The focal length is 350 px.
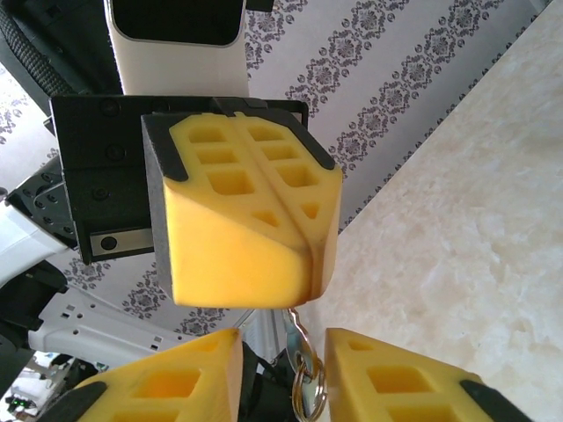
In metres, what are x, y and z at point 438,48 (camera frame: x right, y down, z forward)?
(0.290, -0.308, 0.635)

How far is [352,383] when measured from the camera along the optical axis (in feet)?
0.211

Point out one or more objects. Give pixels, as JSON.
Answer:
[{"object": "key ring", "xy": [307, 381]}]

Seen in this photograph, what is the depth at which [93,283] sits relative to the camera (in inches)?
28.36

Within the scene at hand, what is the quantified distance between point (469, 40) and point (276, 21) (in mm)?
359

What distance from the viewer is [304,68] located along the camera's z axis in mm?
624

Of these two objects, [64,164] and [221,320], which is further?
[221,320]

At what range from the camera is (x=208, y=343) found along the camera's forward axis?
0.267 ft

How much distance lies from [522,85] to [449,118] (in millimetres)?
117

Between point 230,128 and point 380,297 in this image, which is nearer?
point 230,128

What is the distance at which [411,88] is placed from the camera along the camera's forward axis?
25.82 inches

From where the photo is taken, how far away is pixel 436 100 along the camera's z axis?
2.192 feet

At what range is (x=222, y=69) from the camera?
130 millimetres

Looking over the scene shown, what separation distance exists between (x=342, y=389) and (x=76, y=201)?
10.7cm

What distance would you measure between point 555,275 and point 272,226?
345 millimetres

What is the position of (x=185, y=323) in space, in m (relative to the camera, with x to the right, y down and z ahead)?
(-0.219, 0.248, 0.783)

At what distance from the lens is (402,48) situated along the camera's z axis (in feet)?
2.064

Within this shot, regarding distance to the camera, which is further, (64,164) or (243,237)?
(64,164)
